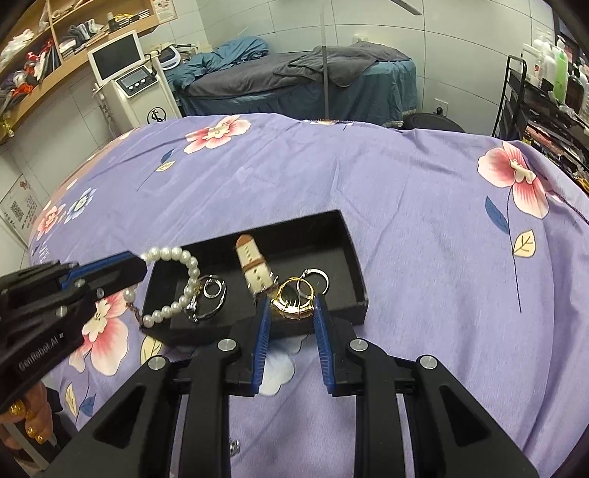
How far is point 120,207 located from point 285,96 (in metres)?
0.79

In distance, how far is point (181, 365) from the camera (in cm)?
6.9

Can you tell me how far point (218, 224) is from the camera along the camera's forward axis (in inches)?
11.31

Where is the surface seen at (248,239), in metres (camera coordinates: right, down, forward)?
(-0.038, 0.001, 0.192)

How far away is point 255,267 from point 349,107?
0.83 metres

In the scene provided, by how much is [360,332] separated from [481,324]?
0.11m

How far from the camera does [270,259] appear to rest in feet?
0.78

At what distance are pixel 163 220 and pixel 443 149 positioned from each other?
1.442 feet

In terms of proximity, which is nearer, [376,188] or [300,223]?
[300,223]

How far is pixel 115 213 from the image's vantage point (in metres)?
0.36

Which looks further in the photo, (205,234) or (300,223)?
(205,234)

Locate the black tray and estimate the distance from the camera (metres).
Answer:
(329,248), 0.229 metres

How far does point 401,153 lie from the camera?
303 millimetres

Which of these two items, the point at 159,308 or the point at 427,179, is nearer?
the point at 159,308

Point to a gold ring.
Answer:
(292, 303)

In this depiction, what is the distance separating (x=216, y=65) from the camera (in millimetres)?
1311

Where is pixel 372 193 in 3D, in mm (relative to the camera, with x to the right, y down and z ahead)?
(93, -54, 264)

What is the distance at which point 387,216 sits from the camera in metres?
0.24

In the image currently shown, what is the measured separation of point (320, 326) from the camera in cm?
9.6
